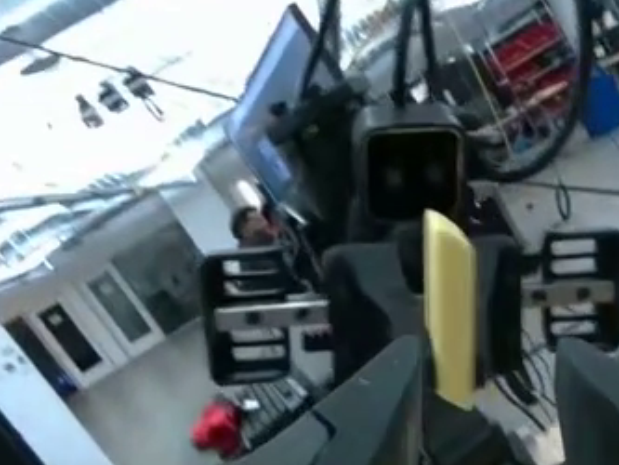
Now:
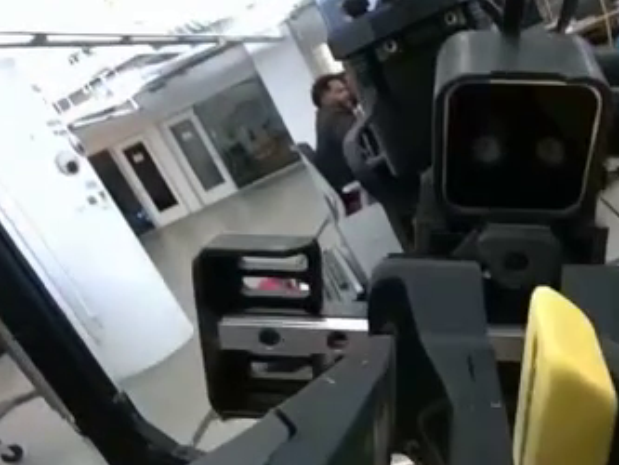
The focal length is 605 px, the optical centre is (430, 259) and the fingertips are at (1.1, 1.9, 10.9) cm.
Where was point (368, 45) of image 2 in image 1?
[295, 130]
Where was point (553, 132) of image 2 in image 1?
[434, 161]
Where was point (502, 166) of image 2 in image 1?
[404, 188]
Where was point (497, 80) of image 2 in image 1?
[394, 130]
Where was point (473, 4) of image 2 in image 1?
[365, 94]
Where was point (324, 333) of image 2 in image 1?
[293, 310]
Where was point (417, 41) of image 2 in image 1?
[327, 124]
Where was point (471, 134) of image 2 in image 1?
[382, 167]
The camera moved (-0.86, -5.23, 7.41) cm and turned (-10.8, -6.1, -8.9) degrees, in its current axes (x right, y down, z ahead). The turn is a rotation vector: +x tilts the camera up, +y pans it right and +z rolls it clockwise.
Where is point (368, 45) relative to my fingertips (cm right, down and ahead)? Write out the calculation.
In image 1: (295, 130)
Lens distortion: small
Without the rotation = (295, 130) rotated by (10.8, 6.1, 8.9) degrees = (386, -8)
Parallax in y = -8 - 45 = -53 px
Pixels from centre = -8 - 259 = -267 px
Depth = (focal length × move down - pixels from centre × move ahead) / parallax = (605 × (-5.23) - (-267) × 7.41) / (-53) = (-3164.15 - (-1978.47)) / (-53) = -1185.68 / (-53) = 22.4 cm
Right of the camera = (x - centre x) × depth / focal length = (368 - 430) × 22.4 / 605 = -2.3 cm
Down from the camera = (y - centre y) × depth / focal length = (45 - 259) × 22.4 / 605 = -7.9 cm
From the fingertips = (right, down, depth) - fingertips = (-2.3, -7.9, 22.4) - (1.1, 1.9, 10.9) = (-3.4, -9.8, 11.5) cm
Between the fingers? no
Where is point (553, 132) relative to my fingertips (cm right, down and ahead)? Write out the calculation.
In image 1: (434, 161)
Lens distortion: small
Without the rotation = (434, 161) rotated by (10.8, 6.1, 8.9) degrees = (526, 45)
Parallax in y = 45 - 132 = -87 px
Pixels from centre = 45 - 259 = -214 px
Depth = (focal length × move down - pixels from centre × move ahead) / parallax = (605 × (-5.23) - (-214) × 7.41) / (-87) = (-3164.15 - (-1585.74)) / (-87) = -1578.41 / (-87) = 18.1 cm
Right of the camera = (x - centre x) × depth / focal length = (553 - 430) × 18.1 / 605 = 3.7 cm
Down from the camera = (y - centre y) × depth / focal length = (132 - 259) × 18.1 / 605 = -3.8 cm
From the fingertips = (right, down, depth) - fingertips = (3.7, -3.8, 18.1) - (1.1, 1.9, 10.9) = (2.6, -5.7, 7.2) cm
Between the fingers? no
